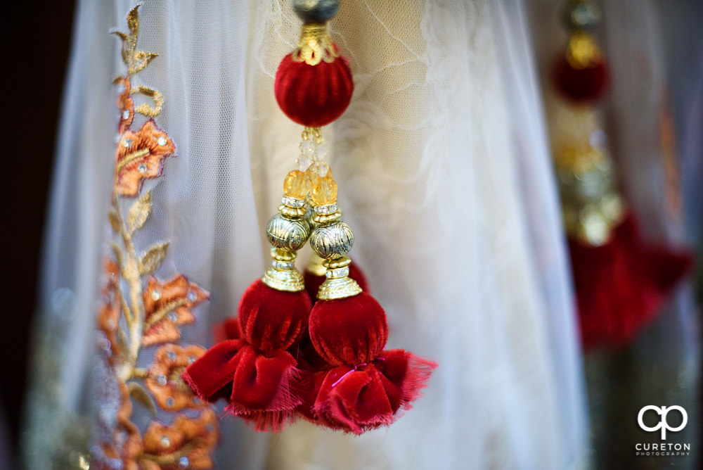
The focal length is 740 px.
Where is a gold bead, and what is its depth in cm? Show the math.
Pixel: (287, 232)
Edges: (266, 229), (308, 236)
Size in the image = √((308 − 266)² + (236 − 229)²) = 43 px
Physical size ≈ 1.6 cm
Distance = focal length × physical size / size in the image = 740 × 1.6 / 43 = 27.5 cm
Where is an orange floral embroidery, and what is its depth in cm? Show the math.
Pixel: (140, 157)
Edges: (118, 193), (158, 127)
Size in the image = √((158 − 118)² + (193 − 127)²) = 77 px
Physical size ≈ 3.2 cm
Distance = focal length × physical size / size in the image = 740 × 3.2 / 77 = 30.8 cm
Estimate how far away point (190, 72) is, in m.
0.298
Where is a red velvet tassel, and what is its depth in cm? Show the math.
Pixel: (255, 359)
Edges: (235, 414), (280, 291)
Size in the image = √((280 − 235)² + (414 − 291)²) = 131 px
Physical size ≈ 4.9 cm
Distance = focal length × physical size / size in the image = 740 × 4.9 / 131 = 27.7 cm
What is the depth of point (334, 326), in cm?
27.0
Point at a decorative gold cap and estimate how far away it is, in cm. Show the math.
Pixel: (315, 45)
Edges: (306, 63), (325, 23)
Size in the image = √((325 − 306)² + (63 − 23)²) = 44 px
Physical size ≈ 1.6 cm
Distance = focal length × physical size / size in the image = 740 × 1.6 / 44 = 26.9 cm
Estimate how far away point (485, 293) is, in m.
0.363
